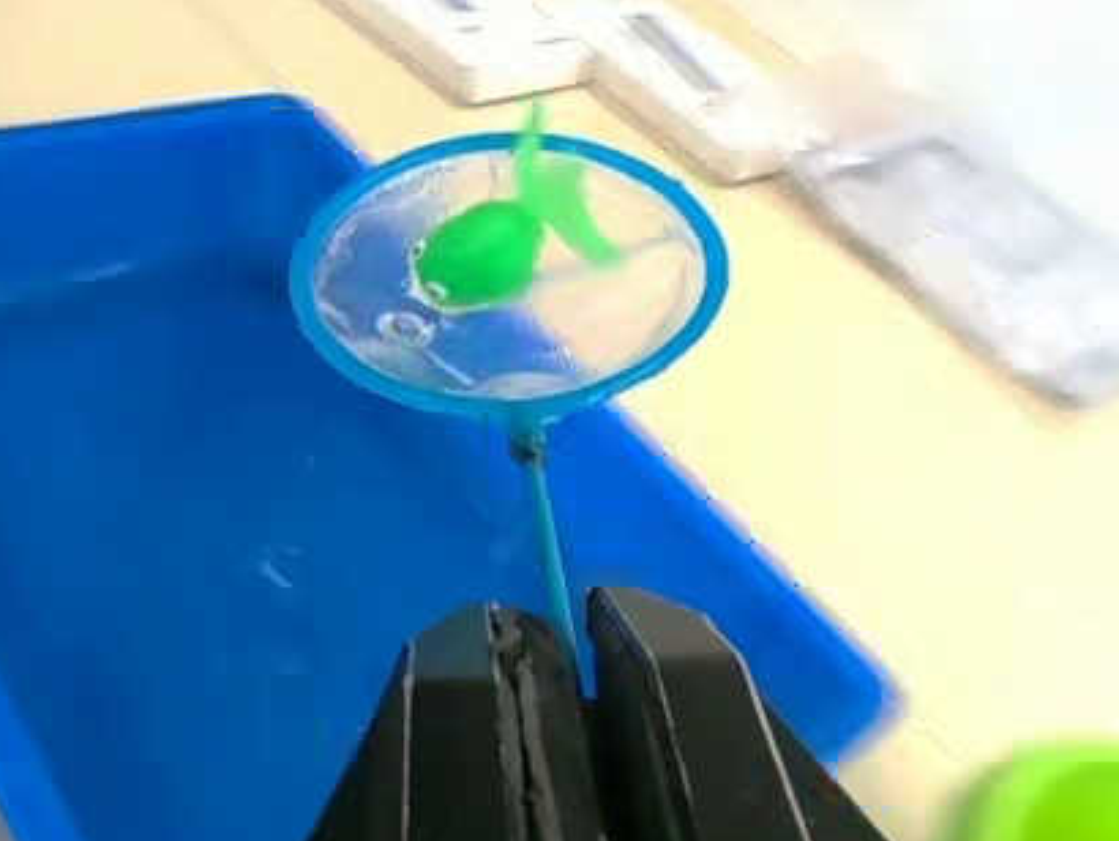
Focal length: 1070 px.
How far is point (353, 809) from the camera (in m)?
0.065
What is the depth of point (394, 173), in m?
0.196
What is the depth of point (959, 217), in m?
0.586
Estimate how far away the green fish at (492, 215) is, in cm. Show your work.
Actual span: about 3.2 cm
Endpoints: (414, 247), (581, 179)
Apparent span = sqrt((581 - 414)^2 + (247 - 179)^2) = 180 px
Distance from the camera = focal length * actual span / apparent span = 1070 * 3.2 / 180 = 19.0 cm
